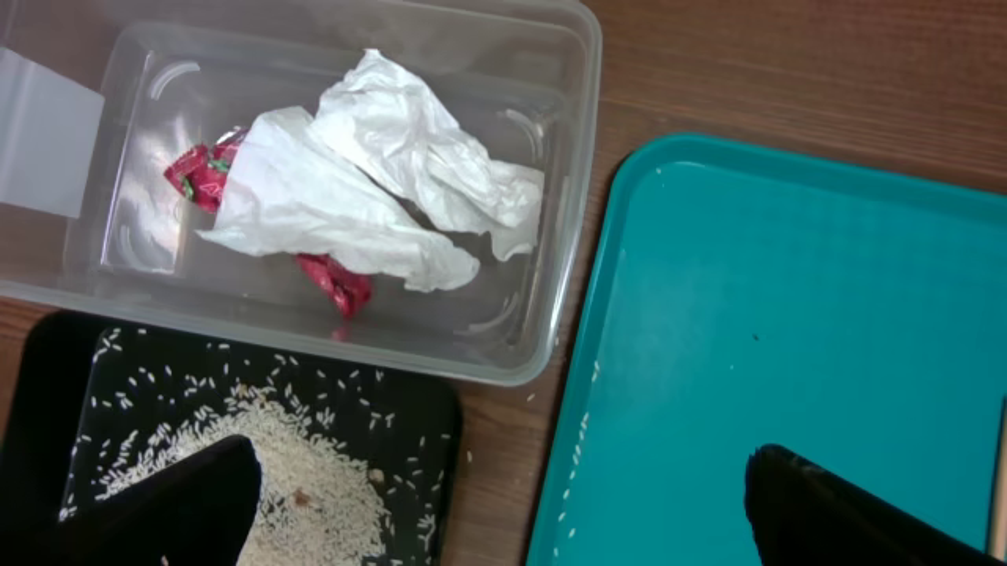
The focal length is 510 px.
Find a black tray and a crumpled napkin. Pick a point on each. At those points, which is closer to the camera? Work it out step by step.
Black tray: at (95, 378), depth: about 34.0 cm
Crumpled napkin: at (362, 180), depth: about 30.9 cm
Comparison: 30.9 < 34.0
Answer: crumpled napkin
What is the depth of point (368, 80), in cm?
30.9
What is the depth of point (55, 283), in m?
0.313
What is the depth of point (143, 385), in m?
0.339
